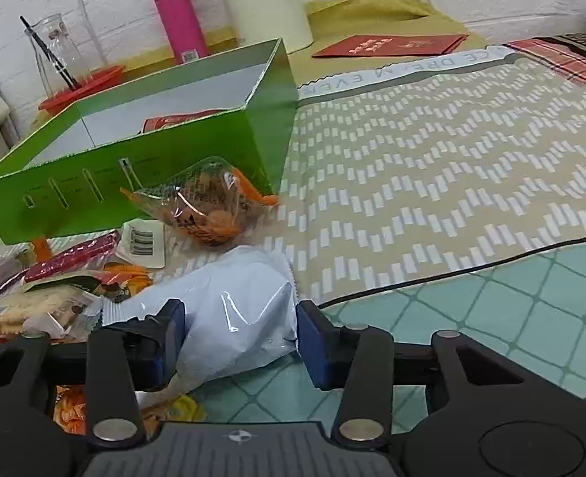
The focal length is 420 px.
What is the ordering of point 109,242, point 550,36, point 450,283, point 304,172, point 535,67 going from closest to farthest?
point 450,283 < point 109,242 < point 304,172 < point 535,67 < point 550,36

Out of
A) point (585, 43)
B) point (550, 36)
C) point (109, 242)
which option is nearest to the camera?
point (109, 242)

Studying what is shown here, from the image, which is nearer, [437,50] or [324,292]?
[324,292]

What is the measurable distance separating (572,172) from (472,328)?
13.7 centimetres

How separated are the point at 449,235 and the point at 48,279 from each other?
0.757ft

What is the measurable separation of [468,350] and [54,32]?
2.553 ft

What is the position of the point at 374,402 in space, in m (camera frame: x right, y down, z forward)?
(0.015, 0.028, 0.068)

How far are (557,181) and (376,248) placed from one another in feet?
0.408

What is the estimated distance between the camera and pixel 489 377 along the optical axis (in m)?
0.078

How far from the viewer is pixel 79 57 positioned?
2.088ft

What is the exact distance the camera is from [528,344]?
5.80 inches

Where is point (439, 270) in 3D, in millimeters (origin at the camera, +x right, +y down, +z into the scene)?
(70, 16, 193)

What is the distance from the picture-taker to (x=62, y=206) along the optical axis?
29.8cm

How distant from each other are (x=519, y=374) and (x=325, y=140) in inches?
11.20

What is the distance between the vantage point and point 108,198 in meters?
0.288

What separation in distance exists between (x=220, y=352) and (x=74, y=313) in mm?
97

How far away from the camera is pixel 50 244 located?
0.316m

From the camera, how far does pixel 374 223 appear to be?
0.236 m

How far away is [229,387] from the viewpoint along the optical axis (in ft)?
0.561

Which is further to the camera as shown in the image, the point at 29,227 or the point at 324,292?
the point at 29,227

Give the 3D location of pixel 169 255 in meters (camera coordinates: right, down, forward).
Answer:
(-0.079, 0.011, 0.262)

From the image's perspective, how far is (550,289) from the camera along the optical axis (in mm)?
163

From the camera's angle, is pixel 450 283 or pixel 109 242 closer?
pixel 450 283
